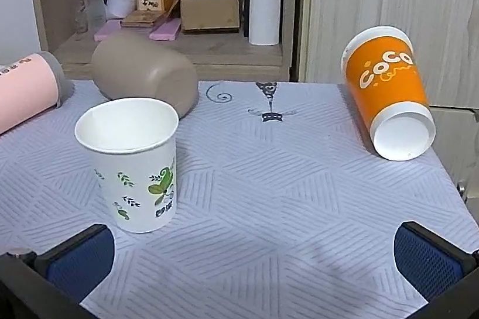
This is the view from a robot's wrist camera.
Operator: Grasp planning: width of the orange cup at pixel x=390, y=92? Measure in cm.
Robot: Looks like 6.9 cm.
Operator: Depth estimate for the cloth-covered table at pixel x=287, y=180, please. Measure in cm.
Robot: I'd estimate 36.4 cm.
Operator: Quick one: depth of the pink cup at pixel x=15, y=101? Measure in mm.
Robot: The depth is 397 mm.
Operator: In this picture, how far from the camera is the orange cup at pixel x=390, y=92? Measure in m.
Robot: About 0.383 m from the camera.
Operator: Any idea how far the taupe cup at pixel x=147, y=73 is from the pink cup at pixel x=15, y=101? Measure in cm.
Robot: Looks like 14.6 cm.
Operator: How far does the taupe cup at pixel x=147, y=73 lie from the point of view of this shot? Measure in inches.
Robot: 15.5 in from the camera.
